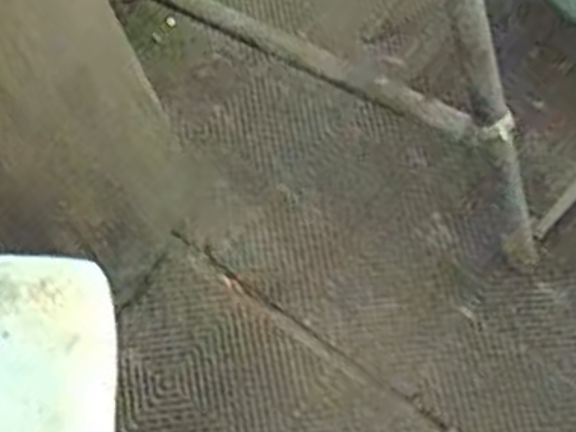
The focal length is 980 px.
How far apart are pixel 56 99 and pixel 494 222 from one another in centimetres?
81.2

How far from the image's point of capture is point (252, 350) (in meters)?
1.675

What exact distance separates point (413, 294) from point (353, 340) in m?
0.217

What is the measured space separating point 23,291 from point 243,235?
64.4cm

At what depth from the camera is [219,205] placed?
1789 millimetres

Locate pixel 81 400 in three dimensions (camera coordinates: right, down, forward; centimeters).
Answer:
(-24.7, 22.1, 115.5)

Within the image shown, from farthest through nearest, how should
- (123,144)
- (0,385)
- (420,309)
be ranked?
(420,309) > (123,144) > (0,385)

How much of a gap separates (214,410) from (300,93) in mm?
628

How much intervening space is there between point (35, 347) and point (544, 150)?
4.211ft

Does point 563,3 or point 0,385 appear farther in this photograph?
point 563,3

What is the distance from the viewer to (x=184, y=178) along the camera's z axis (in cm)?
172.9

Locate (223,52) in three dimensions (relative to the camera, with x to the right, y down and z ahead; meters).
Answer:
(-0.129, -0.327, 1.968)

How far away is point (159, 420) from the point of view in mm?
1570

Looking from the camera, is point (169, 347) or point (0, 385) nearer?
point (0, 385)

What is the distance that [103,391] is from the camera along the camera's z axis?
116.7 cm

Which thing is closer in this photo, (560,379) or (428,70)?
(428,70)

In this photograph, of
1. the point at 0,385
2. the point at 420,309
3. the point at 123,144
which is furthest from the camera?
the point at 420,309

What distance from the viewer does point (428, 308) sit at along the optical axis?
184.2cm

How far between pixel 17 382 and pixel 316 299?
2.289 feet

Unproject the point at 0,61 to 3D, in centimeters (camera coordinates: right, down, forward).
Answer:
(-39.2, -21.2, 132.5)

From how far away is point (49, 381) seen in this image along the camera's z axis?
115.3 centimetres

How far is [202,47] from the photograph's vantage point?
197.7 cm

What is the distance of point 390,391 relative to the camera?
162.7 cm
